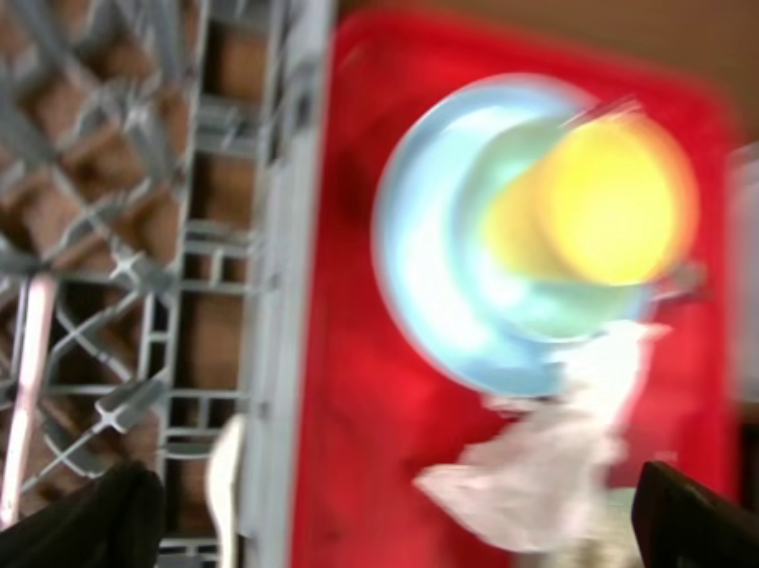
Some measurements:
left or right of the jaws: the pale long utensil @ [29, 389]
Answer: left
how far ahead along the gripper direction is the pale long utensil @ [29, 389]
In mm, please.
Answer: 107
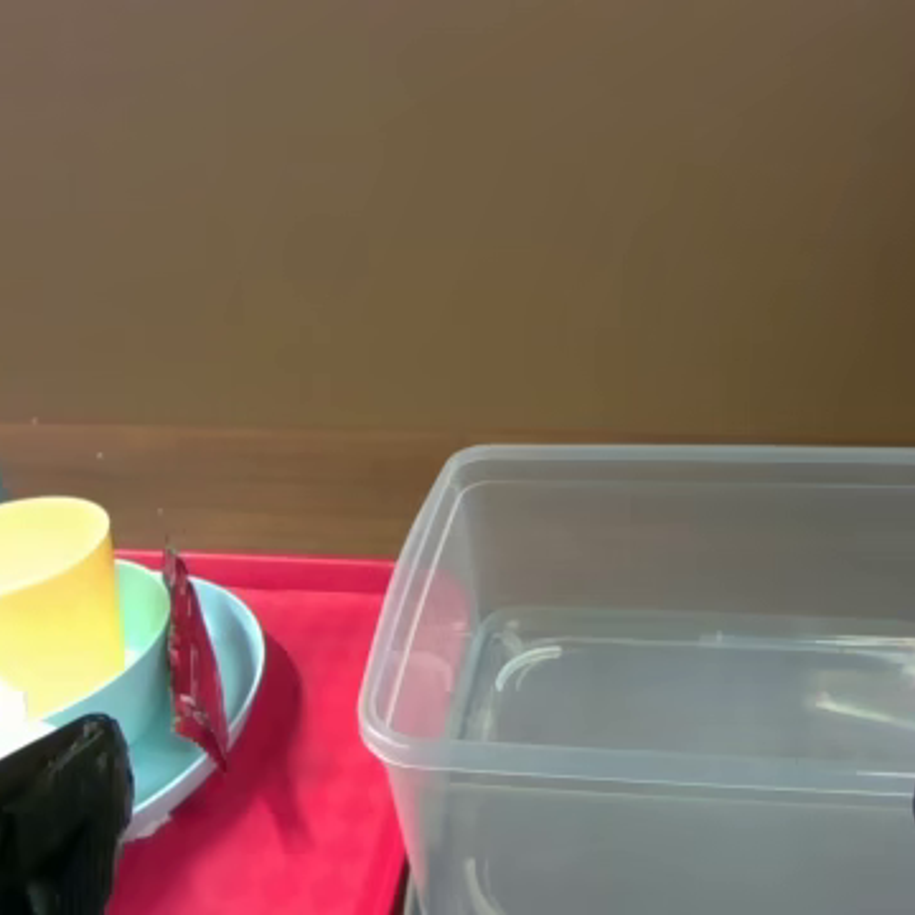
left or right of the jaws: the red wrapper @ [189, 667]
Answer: left
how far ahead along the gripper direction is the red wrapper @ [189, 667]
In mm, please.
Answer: 177
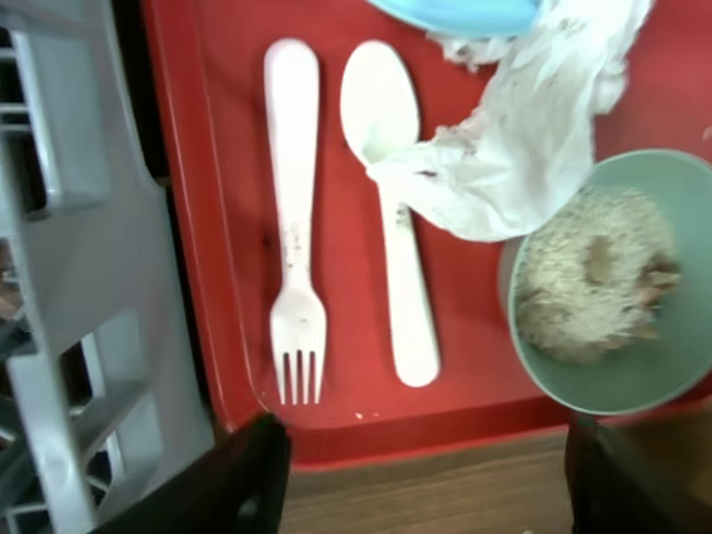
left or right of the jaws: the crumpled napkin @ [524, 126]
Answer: right
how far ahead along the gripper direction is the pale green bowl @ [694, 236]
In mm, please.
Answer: 145
